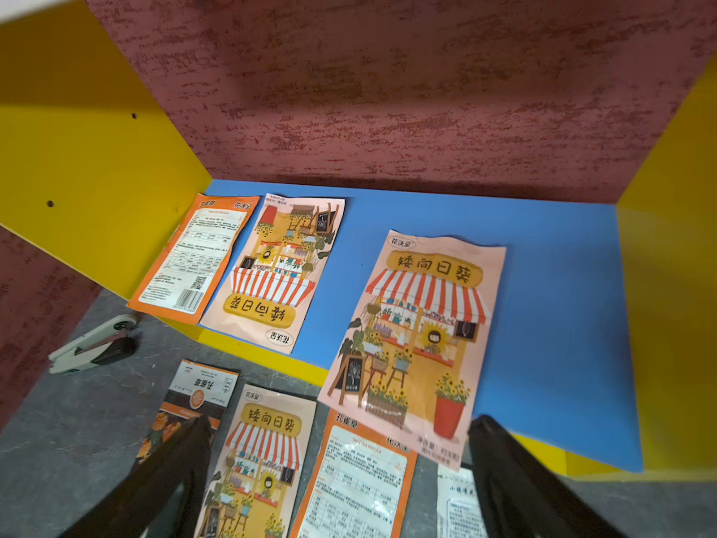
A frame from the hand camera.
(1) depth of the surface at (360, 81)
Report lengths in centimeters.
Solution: Maybe 40.6 cm.
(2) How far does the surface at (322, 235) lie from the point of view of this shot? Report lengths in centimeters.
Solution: Looks like 33.6 cm.
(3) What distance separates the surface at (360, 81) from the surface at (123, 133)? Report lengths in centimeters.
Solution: They're about 29.9 cm apart.
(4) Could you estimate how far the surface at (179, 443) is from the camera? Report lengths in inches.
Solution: The surface at (179, 443) sits about 3.1 in away.
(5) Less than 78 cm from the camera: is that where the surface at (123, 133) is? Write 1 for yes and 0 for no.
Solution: 1
